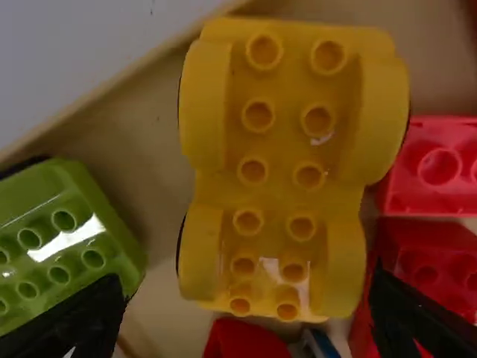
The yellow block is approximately 5 cm in width.
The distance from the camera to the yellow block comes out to 8 cm.
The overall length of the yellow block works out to 9 cm.
